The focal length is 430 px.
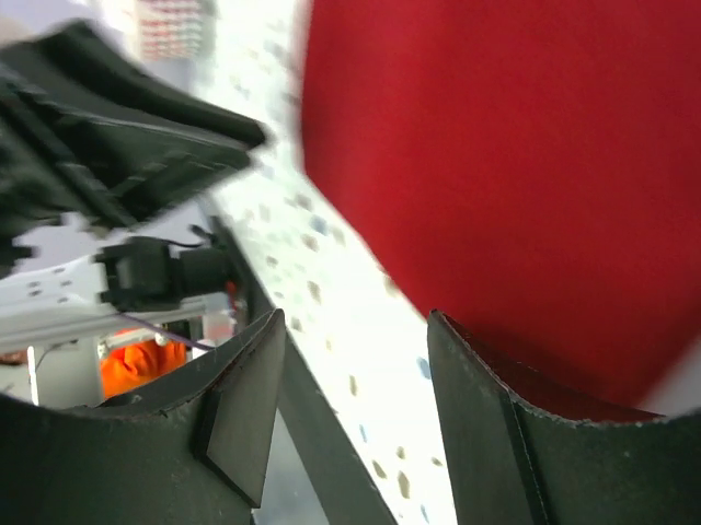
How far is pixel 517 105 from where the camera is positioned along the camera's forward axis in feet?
0.429

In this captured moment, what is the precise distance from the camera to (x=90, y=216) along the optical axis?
0.234 meters

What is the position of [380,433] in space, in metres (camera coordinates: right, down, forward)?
(0.013, 0.103, 0.268)

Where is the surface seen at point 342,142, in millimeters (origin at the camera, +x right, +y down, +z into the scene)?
(-9, -66, 224)

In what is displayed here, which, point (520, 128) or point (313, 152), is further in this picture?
point (313, 152)

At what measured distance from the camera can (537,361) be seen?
141mm

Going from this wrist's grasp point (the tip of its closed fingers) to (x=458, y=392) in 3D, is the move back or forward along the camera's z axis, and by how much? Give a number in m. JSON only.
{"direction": "back", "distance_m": 0.045}

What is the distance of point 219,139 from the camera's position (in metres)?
0.220

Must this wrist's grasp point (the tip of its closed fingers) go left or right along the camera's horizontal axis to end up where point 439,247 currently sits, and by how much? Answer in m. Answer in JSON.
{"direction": "right", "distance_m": 0.034}

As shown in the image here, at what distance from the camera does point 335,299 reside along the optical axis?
11.70 inches

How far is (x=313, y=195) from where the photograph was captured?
30.2 centimetres

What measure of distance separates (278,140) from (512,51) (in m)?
0.248

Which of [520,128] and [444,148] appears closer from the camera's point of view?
[520,128]

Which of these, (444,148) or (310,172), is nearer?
(444,148)

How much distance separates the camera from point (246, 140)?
0.240 m

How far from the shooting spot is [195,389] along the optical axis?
8.0cm

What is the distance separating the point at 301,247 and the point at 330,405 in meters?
0.126

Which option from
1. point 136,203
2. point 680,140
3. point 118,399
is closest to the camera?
point 118,399

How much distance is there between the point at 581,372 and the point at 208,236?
56.1 centimetres

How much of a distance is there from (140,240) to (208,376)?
19.02 inches

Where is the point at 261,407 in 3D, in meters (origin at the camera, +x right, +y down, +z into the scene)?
(-0.026, 0.036, 0.113)

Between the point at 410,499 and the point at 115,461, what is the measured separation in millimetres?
232

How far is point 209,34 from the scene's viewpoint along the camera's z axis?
19.69 inches

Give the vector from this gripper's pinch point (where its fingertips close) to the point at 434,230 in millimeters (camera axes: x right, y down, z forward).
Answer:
(31, -34, 24)

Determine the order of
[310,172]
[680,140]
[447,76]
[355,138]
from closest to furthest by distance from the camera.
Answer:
[680,140]
[447,76]
[355,138]
[310,172]

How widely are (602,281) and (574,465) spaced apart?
0.079m

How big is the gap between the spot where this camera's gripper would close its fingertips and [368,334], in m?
0.113
